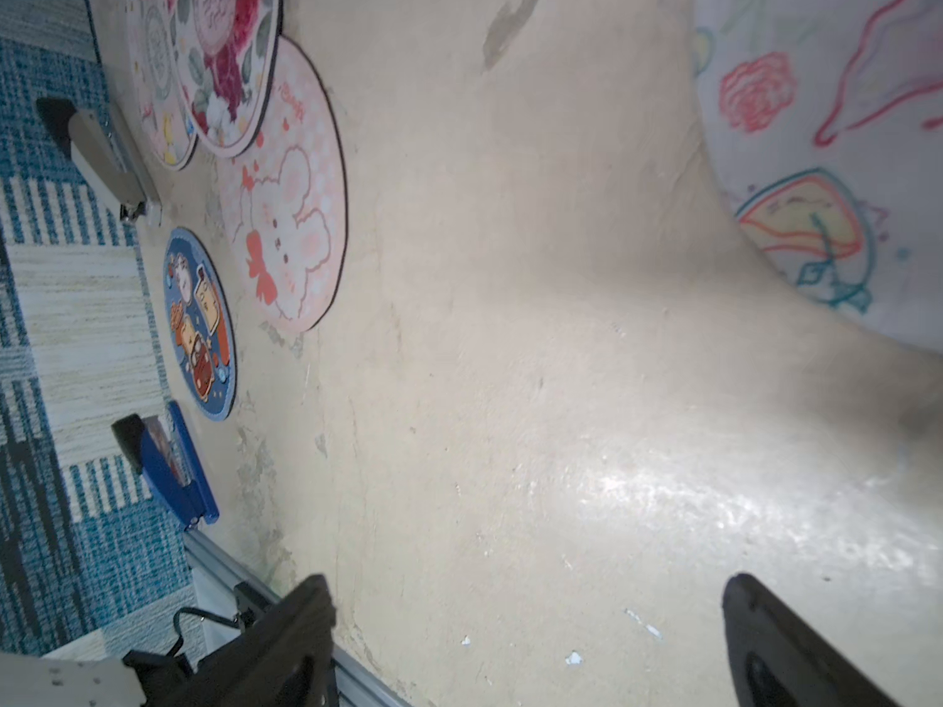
Give the two-axis move, ignoring depth, that centers the gripper on the pink bunny coaster at (282, 181). Measure in cm. No need to be exact.

17cm to the left / 6cm up

What's the camera depth reading for the pink bunny coaster at (282, 181)? Measure in cm. No need to be exact.

29cm

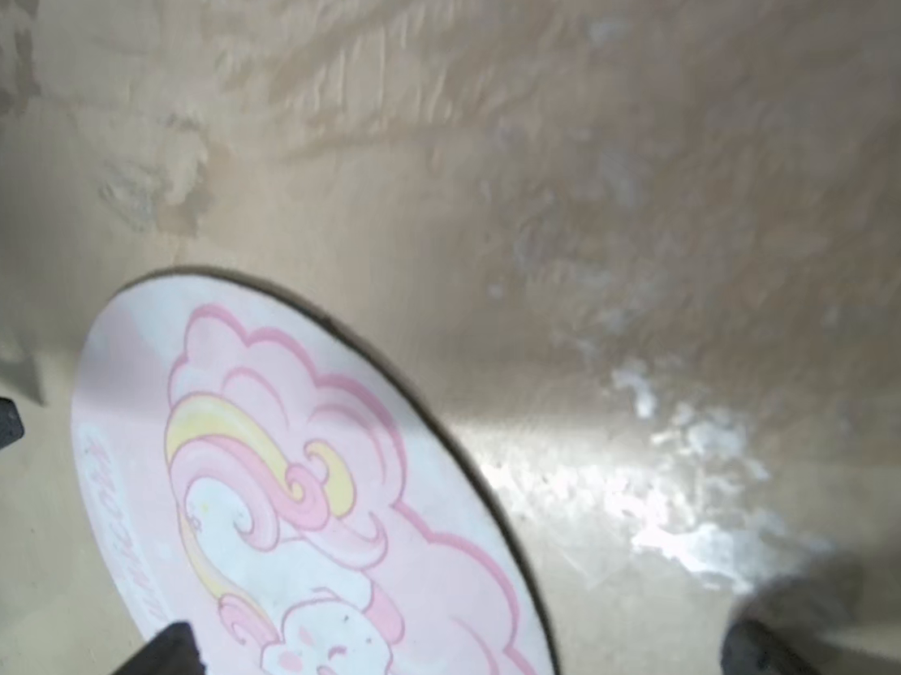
What's the camera depth reading for the round pink unicorn-printed coaster at (296, 525)? Measure in cm. No need to be exact.

15cm

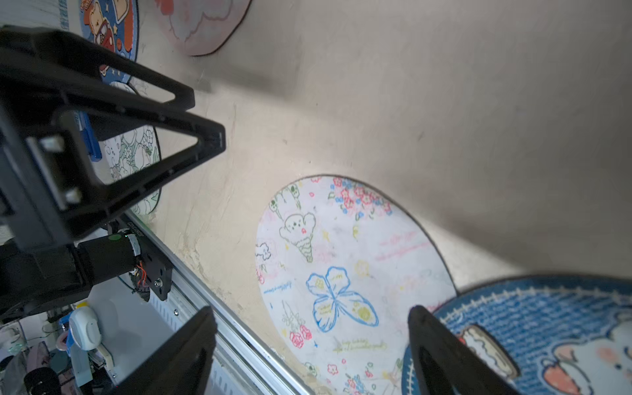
What's the camera depth reading for the pale pastel coaster at (350, 264)? Measure in cm. No need to be exact.

17cm

